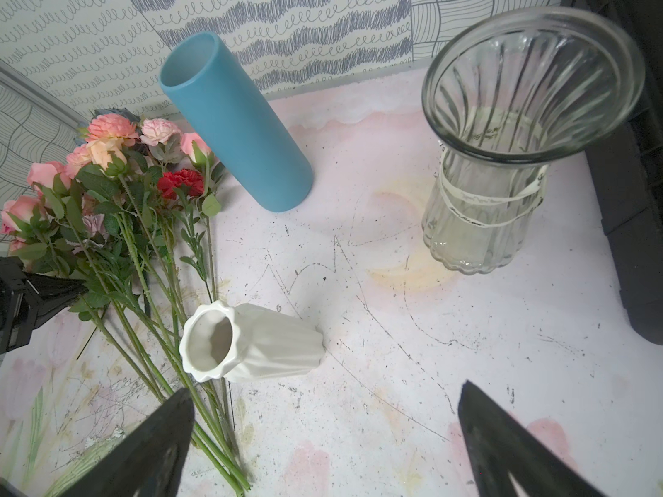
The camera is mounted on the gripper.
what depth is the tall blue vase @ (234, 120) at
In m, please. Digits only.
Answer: 0.28
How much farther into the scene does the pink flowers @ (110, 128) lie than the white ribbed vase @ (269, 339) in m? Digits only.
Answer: 0.21
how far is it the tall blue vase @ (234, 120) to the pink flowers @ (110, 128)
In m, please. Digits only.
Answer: 0.31
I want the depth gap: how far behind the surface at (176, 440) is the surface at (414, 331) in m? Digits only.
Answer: 0.24
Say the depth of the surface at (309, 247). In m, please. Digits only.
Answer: 0.40
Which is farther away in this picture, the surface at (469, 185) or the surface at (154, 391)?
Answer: surface at (154, 391)
